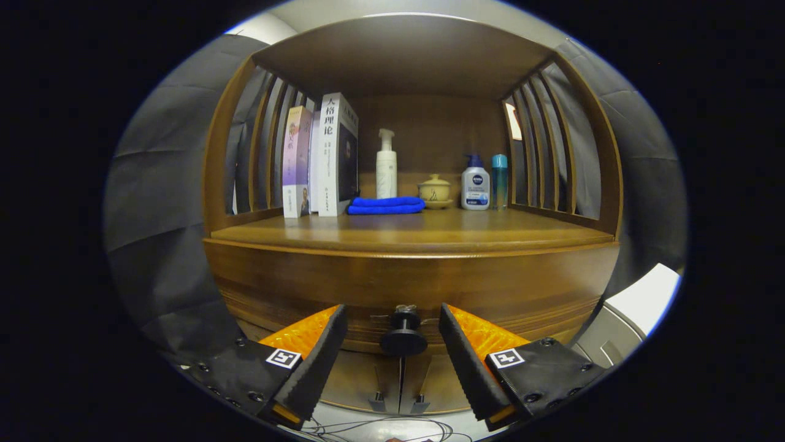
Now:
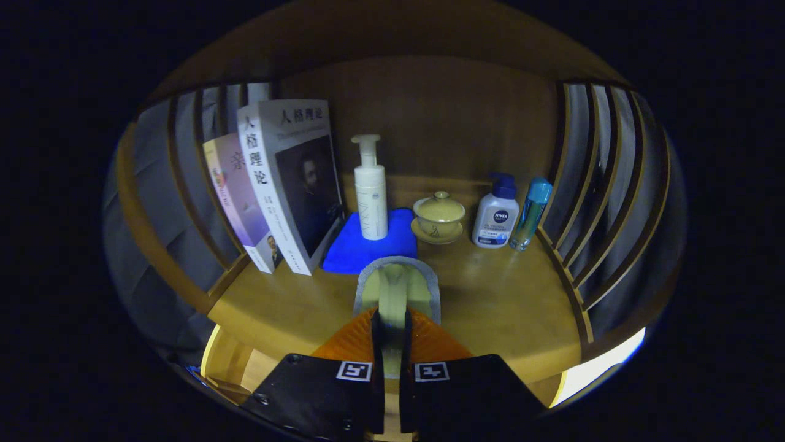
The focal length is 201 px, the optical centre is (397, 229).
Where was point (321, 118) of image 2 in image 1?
[355, 125]
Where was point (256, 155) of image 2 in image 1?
[330, 118]
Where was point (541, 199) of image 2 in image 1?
[502, 165]
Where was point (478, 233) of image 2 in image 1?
[465, 196]
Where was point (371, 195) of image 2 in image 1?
[388, 166]
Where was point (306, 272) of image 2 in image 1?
[333, 214]
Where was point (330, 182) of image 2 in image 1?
[355, 169]
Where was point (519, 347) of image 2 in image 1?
[531, 230]
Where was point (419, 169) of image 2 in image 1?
[416, 166]
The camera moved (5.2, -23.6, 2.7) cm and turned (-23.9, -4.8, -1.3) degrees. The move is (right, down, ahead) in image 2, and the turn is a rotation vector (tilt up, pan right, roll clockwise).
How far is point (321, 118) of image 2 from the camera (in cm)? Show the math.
In image 1: (355, 125)
Lens distortion: too large to triangulate
Estimated depth ≈ 24.2 cm
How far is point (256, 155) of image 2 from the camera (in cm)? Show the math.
In image 1: (330, 118)
Lens distortion: too large to triangulate
Estimated depth ≈ 15.3 cm
